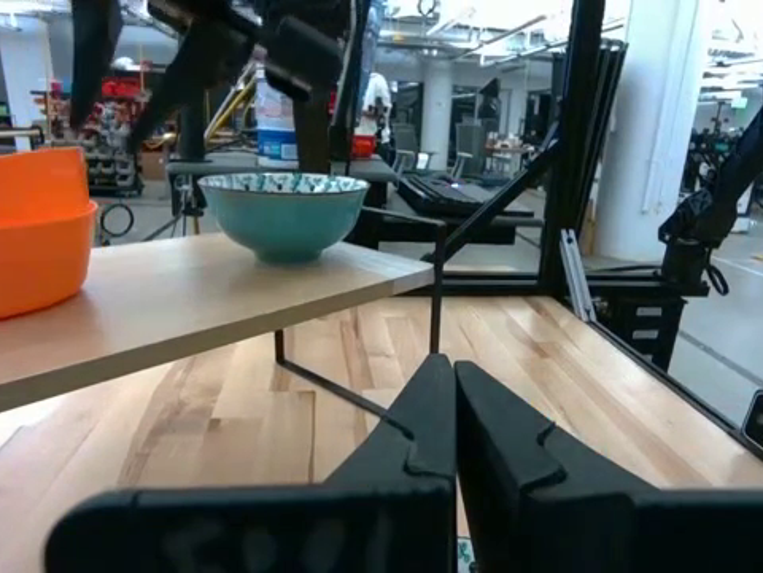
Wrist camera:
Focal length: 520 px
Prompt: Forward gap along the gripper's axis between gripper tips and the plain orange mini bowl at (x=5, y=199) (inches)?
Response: About 6.4 in, forward only.

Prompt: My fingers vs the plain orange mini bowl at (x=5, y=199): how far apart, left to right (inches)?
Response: Roughly 8.6 in to the left for the plain orange mini bowl at (x=5, y=199).

